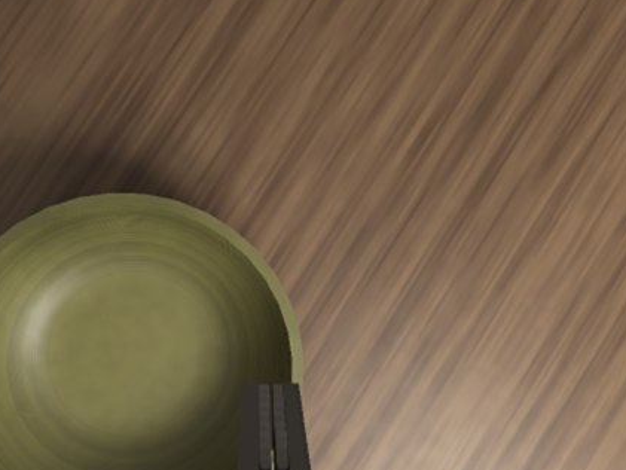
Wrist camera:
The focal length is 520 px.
camera to the bowl at [109, 351] distance pls
Answer: 14.7 cm
What distance is the spot at pixel [63, 20] from the camera at?
Answer: 14.5 cm
Range to the spot at pixel [94, 61]?
Answer: 14.7 cm
Depth to the spot at pixel [388, 326], please.
Answer: 17.0 cm
What's the length of the vector from the spot at pixel [100, 298] to the bowl at [109, 351]?
Answer: 1.6 cm
Check whether the distance from the camera to the spot at pixel [131, 415] exceeds 8 cm.
Answer: yes
Now find how far the spot at pixel [63, 20] is from the spot at pixel [131, 415].
Answer: 11.8 cm
